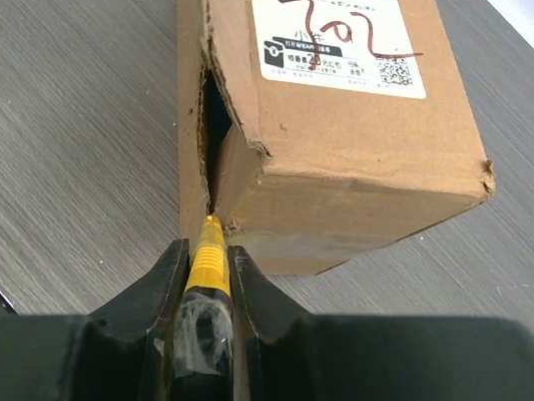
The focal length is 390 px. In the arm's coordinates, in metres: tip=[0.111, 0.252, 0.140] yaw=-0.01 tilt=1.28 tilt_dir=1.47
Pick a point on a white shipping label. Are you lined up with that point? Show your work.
White shipping label: at (330, 24)
Going straight down, the gripper lands at: (207, 256)
Error right in the image: about 0.044 m
Error up in the image: about 0.098 m
Image right, in the arm's axes = (cos(yaw), sin(yaw)) = (cos(-0.01), sin(-0.01)) = (1.000, -0.010)
Image up, in the arm's axes = (-sin(yaw), cos(yaw)) = (0.010, 1.000)
Move = error right * image right + error up * image up = 0.044 * (1.000, -0.010) + 0.098 * (0.010, 1.000) = (0.045, 0.098) m
Target = tip + move = (0.111, 0.252) + (0.045, 0.098) = (0.156, 0.350) m
Distance to move = sqrt(0.045^2 + 0.098^2) = 0.108 m
Lined up (within 0.02 m)? 0.108 >= 0.02, so no
